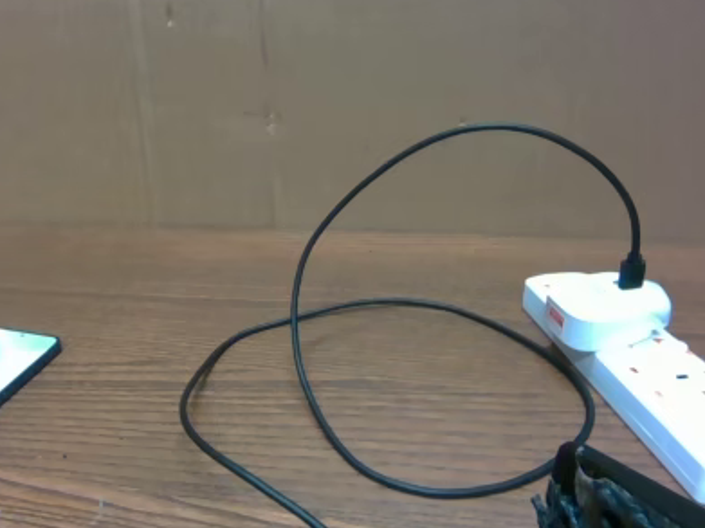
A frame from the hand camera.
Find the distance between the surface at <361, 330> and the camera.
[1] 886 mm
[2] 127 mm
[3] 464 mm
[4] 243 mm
3
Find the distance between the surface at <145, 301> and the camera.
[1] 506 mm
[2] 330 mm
1
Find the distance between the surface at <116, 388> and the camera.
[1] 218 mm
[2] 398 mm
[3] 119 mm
2
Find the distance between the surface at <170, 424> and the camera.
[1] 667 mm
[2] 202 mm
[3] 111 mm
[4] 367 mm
4
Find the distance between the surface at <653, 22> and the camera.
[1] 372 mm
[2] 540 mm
2
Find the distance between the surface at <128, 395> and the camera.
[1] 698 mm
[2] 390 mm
2
